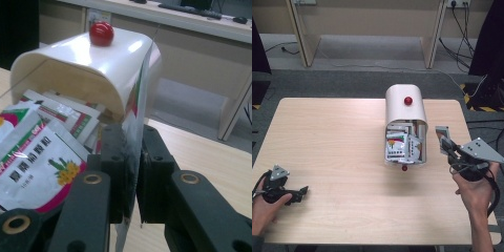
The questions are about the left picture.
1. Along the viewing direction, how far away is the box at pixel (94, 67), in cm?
18.7 cm
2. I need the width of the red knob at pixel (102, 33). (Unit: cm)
2.6 cm
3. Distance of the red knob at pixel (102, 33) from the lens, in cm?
23.9 cm
